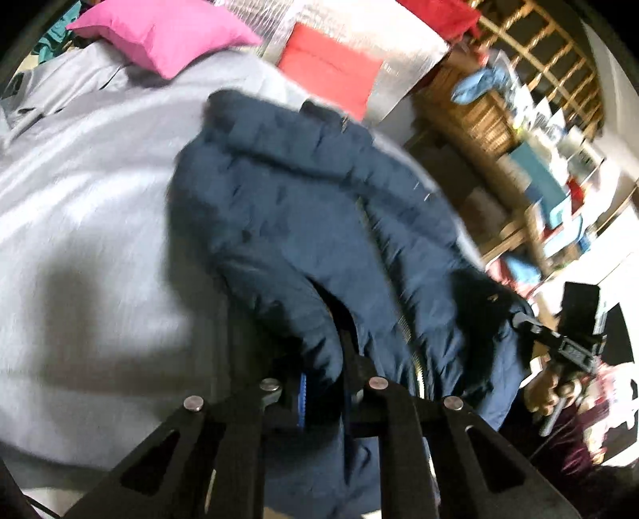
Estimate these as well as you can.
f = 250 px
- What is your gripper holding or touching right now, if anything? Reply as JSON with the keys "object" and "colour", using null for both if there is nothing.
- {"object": "jacket", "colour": "navy blue"}
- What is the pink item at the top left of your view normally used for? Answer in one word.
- Cushioning
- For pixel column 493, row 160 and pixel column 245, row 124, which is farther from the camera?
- Pixel column 493, row 160.
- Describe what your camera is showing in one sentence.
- A dark blue padded jacket lies on a bed with grey bedding, with pink and red cushions at the top, black gripper jaws in the foreground, and a hand with a second black gripper device on the right near cluttered shelving.
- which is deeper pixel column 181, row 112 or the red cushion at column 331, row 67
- The red cushion at column 331, row 67.
